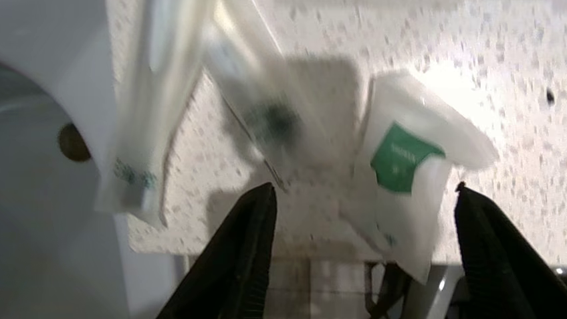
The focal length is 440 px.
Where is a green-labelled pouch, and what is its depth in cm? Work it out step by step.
Location: (404, 176)
Opposite edges: (388, 190), (419, 137)
Apparent span = √((419 - 388)² + (190 - 137)²) = 61 px
True span ≈ 2.7 cm
Distance = focal length × true span / apparent span = 440 × 2.7 / 61 = 19.5 cm
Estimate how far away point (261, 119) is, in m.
0.209
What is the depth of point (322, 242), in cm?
24.0
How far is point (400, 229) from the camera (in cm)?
20.4
